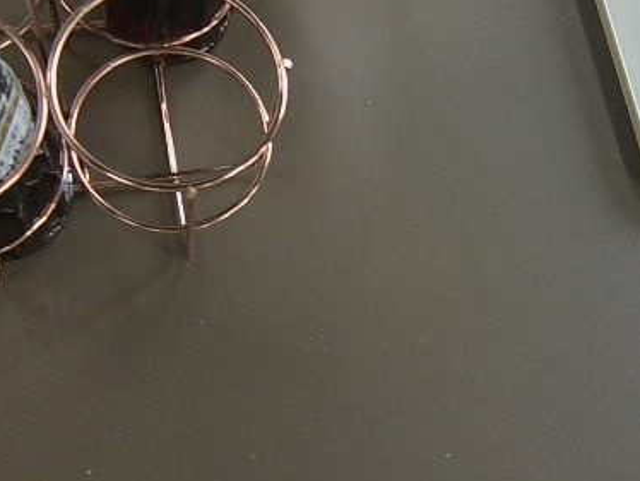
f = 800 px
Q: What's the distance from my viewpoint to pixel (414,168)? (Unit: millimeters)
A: 427 millimeters.
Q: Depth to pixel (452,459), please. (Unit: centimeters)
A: 39.3 centimeters.
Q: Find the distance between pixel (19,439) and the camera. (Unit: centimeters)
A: 36.3 centimeters.
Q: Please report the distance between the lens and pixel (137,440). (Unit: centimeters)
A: 37.1 centimeters.
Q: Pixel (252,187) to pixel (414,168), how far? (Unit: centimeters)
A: 10.4 centimeters.
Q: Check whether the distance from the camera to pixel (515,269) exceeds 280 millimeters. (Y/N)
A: Y.
